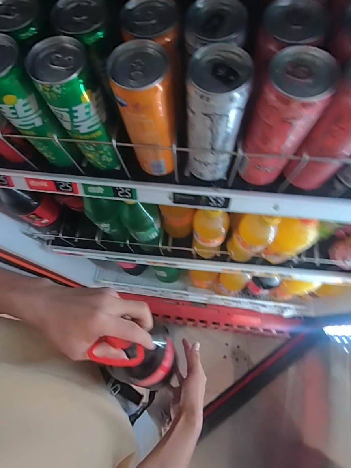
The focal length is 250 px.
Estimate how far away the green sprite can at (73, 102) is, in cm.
27.7
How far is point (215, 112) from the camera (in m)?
0.242
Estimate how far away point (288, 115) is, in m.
0.235
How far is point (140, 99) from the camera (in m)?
0.246
